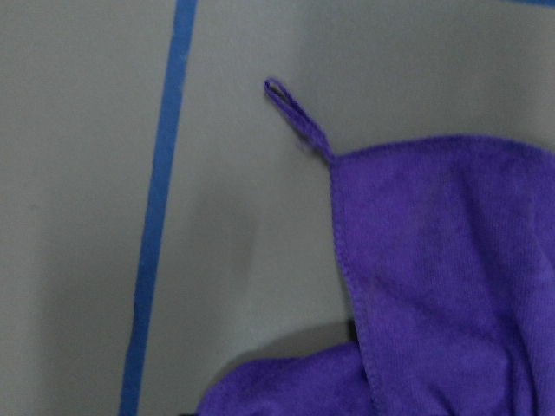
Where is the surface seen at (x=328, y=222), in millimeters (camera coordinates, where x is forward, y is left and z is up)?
(199, -25, -8)

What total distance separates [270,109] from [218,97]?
0.084 ft

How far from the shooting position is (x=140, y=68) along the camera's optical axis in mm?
196

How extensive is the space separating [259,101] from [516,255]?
137 millimetres

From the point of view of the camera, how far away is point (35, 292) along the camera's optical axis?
0.686 ft

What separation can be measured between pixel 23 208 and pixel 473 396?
0.24 metres

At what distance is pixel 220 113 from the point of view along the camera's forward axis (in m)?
0.20

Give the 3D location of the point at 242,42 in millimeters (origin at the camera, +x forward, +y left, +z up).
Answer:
(193, 17, 79)

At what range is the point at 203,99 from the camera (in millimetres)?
196

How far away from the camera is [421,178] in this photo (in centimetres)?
19.2

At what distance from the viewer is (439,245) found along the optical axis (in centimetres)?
19.5

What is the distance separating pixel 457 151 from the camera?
0.618 ft

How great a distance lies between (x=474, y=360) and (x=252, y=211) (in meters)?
0.13

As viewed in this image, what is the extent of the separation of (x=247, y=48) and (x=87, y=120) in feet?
0.29

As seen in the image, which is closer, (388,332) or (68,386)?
(388,332)

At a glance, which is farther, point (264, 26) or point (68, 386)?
point (68, 386)

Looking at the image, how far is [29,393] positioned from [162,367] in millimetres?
75

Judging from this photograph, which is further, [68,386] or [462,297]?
[68,386]

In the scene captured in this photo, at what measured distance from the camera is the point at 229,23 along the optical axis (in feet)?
0.63

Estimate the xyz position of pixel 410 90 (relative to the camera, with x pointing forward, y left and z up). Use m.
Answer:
(0.191, -0.063, 0.055)

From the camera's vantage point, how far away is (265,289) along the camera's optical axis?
20.3 centimetres
